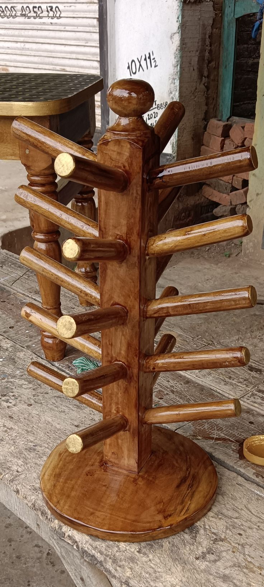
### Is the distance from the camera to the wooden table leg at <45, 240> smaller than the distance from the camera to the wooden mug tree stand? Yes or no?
No.

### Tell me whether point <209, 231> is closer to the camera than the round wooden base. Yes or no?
Yes.

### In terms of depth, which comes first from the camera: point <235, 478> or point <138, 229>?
Point <138, 229>.

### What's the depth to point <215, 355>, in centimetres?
78.2 centimetres.

